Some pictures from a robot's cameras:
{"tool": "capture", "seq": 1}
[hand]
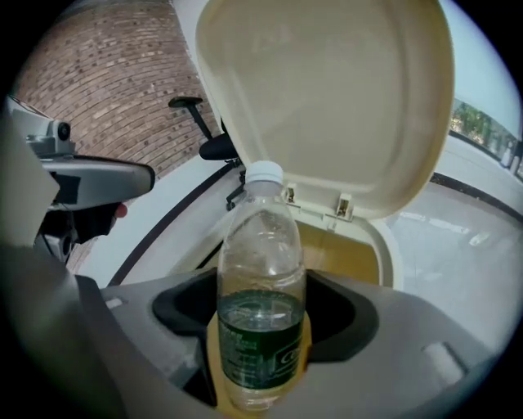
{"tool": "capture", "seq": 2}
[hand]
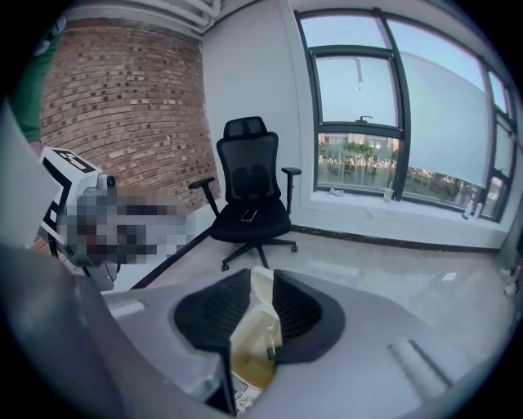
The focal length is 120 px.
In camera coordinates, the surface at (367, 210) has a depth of 881mm.
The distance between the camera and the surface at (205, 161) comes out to 1290mm.
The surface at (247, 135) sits 904mm from the camera.
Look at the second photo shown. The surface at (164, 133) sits 814mm from the camera.
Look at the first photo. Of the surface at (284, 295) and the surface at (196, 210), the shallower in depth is the surface at (284, 295).
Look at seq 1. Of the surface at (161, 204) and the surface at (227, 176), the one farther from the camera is the surface at (227, 176).
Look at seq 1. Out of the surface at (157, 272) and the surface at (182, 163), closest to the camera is the surface at (157, 272).
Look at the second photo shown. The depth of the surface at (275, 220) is 754mm.
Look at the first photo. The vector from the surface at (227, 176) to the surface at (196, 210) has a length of 529mm.
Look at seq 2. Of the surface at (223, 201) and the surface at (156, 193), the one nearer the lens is the surface at (156, 193).
